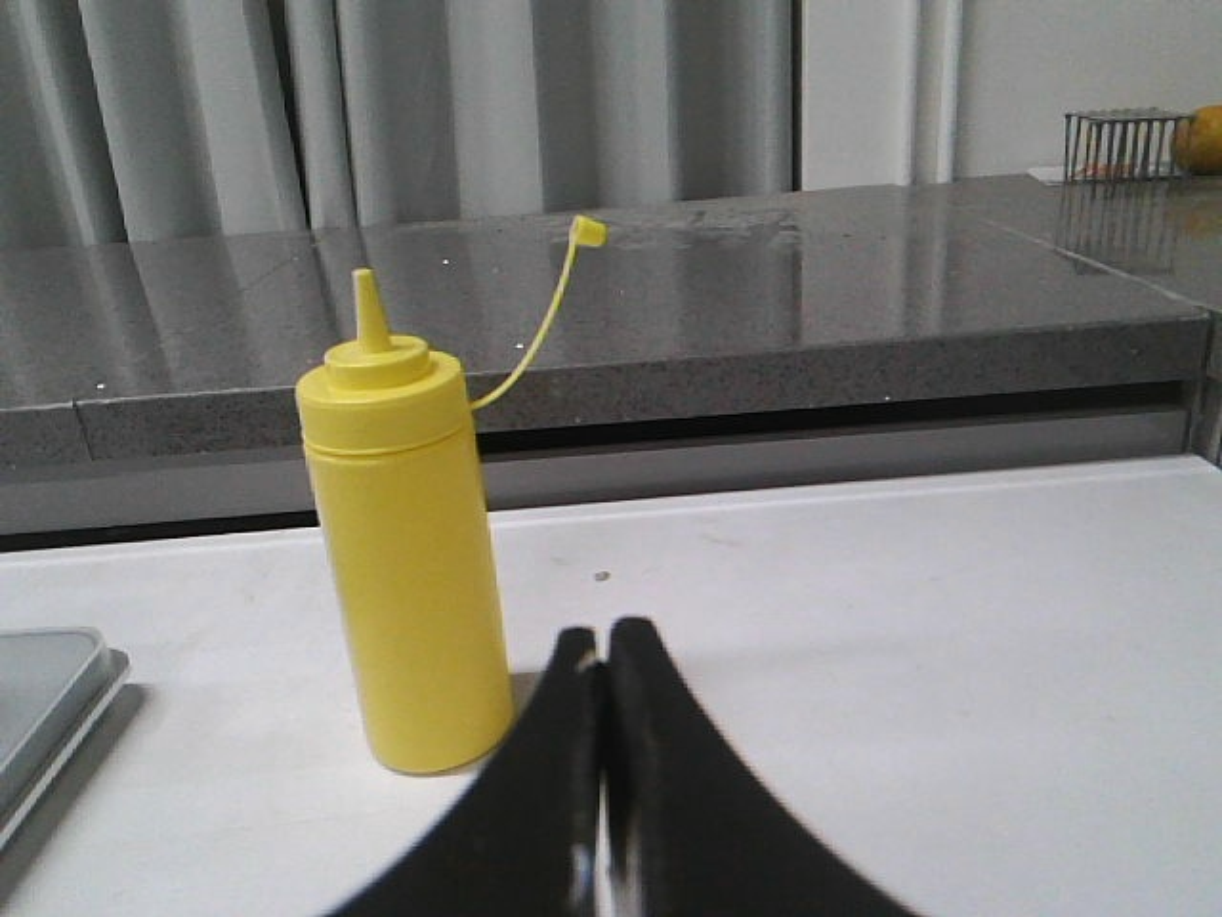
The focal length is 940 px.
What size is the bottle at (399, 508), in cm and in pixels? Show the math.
Actual span ≈ 20.0 cm
Edges: (363, 269), (440, 768)
Span in the image = √((440 − 363)² + (768 − 269)²) = 505 px
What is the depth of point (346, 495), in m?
0.336
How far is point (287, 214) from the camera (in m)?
1.130
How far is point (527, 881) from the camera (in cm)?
6.4
